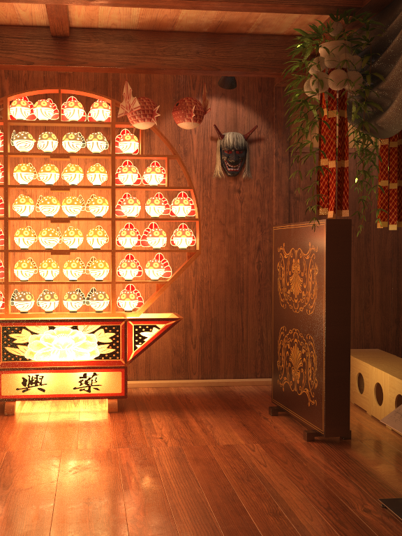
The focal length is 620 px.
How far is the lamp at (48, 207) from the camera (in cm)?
427.9
